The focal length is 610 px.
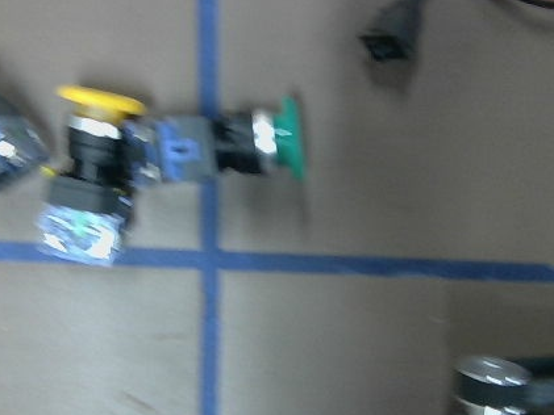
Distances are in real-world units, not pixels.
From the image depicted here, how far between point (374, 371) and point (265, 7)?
0.193 meters

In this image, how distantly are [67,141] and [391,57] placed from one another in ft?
0.503

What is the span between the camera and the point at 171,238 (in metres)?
0.309

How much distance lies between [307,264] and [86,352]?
123 millimetres

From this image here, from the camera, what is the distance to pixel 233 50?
0.301 metres

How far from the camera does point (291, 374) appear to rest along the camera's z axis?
12.50 inches

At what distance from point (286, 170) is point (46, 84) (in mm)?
125

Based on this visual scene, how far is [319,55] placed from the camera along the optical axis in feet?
0.992

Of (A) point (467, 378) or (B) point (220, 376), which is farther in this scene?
(B) point (220, 376)

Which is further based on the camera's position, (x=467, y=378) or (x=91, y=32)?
(x=91, y=32)

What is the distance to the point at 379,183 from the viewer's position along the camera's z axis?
310 millimetres

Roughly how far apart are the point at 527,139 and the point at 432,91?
5.4 centimetres

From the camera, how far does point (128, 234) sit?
1.010ft

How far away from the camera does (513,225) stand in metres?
0.315

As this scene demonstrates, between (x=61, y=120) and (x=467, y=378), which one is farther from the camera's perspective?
(x=61, y=120)

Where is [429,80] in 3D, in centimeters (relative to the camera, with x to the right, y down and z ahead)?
(7.6, -6.3, 30.6)

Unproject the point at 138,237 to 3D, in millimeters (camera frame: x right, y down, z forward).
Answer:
(-70, 15, 308)

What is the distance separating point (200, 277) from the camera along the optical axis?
12.24 inches

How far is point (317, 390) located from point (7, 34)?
0.238 m

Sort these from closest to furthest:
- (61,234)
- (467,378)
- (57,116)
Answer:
(467,378), (61,234), (57,116)

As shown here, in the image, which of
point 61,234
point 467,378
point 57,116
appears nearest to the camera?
point 467,378

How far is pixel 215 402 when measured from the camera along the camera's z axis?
317mm

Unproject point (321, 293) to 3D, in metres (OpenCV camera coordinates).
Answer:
(0.023, 0.044, 0.314)
